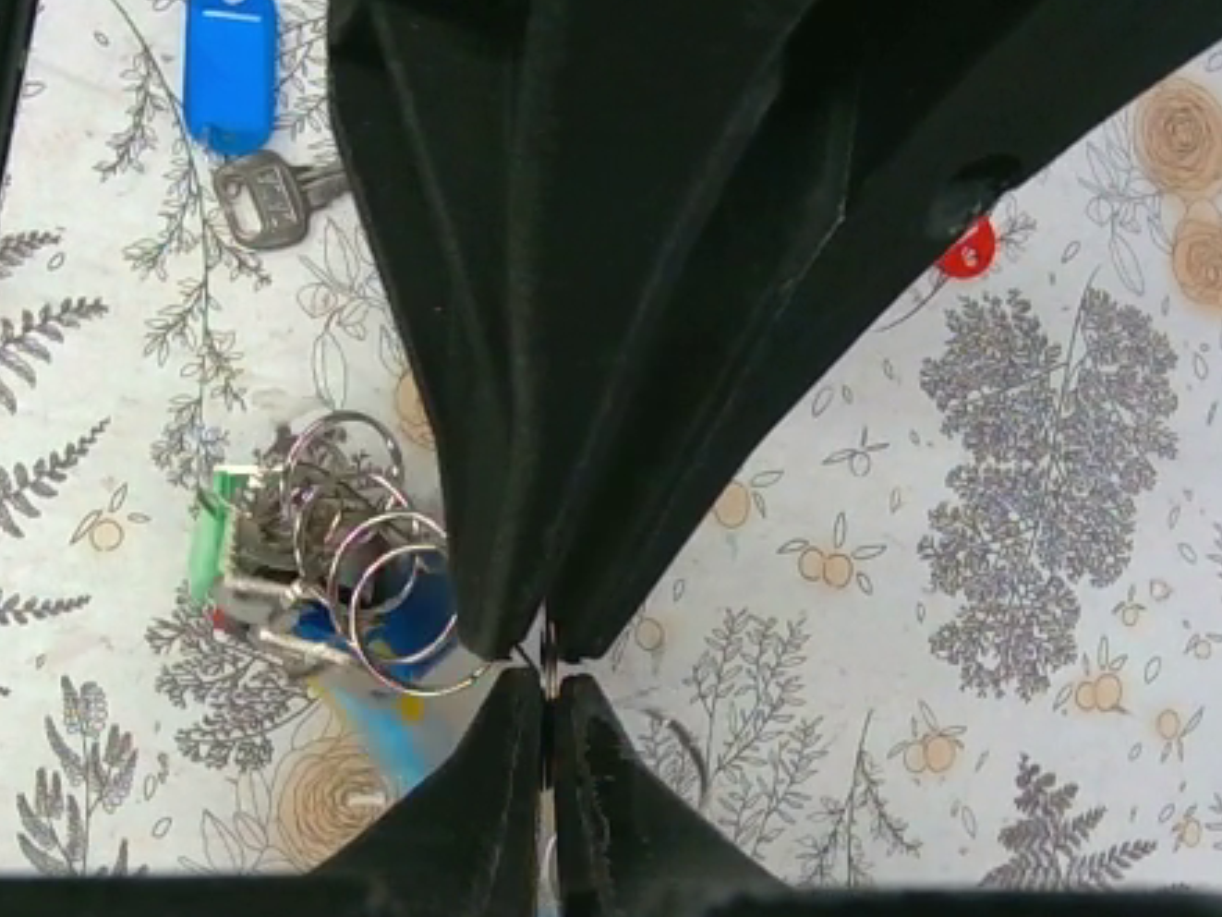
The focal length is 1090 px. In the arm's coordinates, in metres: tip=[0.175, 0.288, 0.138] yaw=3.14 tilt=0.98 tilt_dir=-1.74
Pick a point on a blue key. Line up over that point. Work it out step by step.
Blue key: pixel (234, 34)
Going straight down, the gripper lands at: (435, 683)
Offset right in the image: about -0.053 m
Offset up in the image: about 0.161 m
Image right, in the arm's axes = (cos(yaw), sin(yaw)) = (cos(3.14), sin(3.14)) = (-1.000, 0.002)
Image up, in the arm's axes = (-sin(yaw), cos(yaw)) = (-0.002, -1.000)
Move = offset right * image right + offset up * image up = -0.053 * (-1.000, 0.002) + 0.161 * (-0.002, -1.000) = (0.053, -0.161) m
Target = tip + move = (0.175, 0.288) + (0.053, -0.161) = (0.228, 0.127) m
Length of the move = sqrt(0.053^2 + (-0.161)^2) = 0.169 m
Lined up before moving (within 0.02 m)? 0.169 >= 0.02, so no
